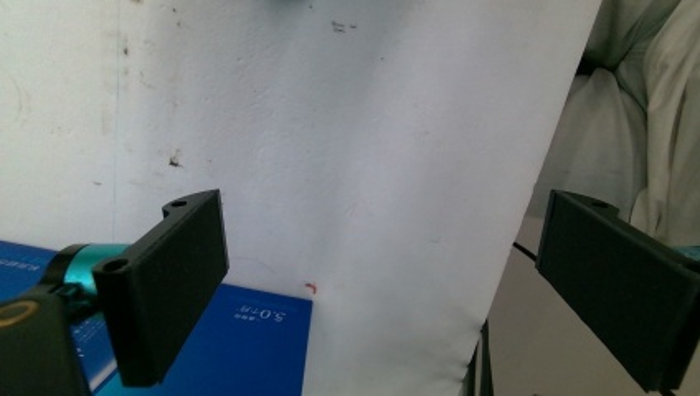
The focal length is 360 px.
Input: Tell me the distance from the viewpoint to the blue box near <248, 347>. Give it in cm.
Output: The blue box near <248, 347> has a depth from the camera of 21.8 cm.
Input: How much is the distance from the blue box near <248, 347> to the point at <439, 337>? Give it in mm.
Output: The straight-line distance between the blue box near <248, 347> and the point at <439, 337> is 160 mm.
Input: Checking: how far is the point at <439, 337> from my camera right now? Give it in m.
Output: The point at <439, 337> sits 0.297 m from the camera.
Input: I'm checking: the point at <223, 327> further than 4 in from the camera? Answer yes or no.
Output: yes
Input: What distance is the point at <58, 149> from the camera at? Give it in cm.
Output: Along the camera's viewing axis, the point at <58, 149> is 24.4 cm out.
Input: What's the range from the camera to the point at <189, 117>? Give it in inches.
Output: From the lens, the point at <189, 117> is about 9.5 in away.
